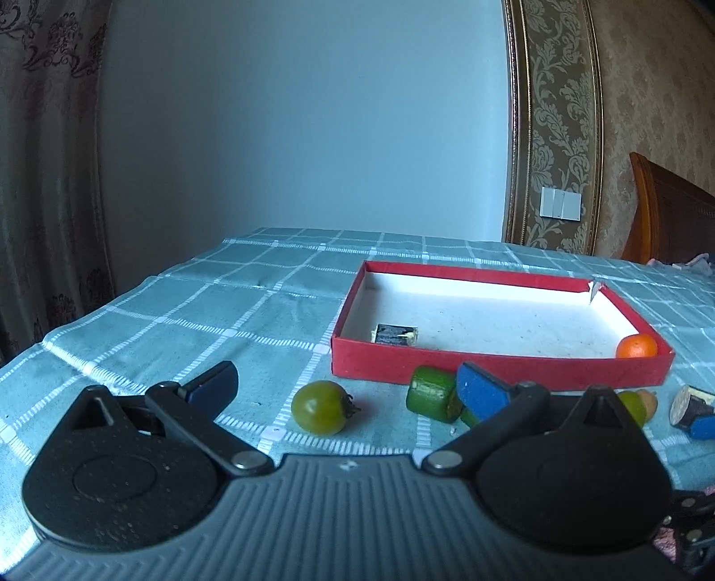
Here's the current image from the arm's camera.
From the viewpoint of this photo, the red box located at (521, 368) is 20.6 centimetres away.
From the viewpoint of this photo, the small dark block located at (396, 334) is 23.0 centimetres away.
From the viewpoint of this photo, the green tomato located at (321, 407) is 17.5 centimetres away.
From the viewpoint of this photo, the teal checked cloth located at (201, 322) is 31.1 centimetres away.
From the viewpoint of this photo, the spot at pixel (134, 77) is 71.1 centimetres away.
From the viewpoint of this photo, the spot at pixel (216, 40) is 71.6 centimetres away.
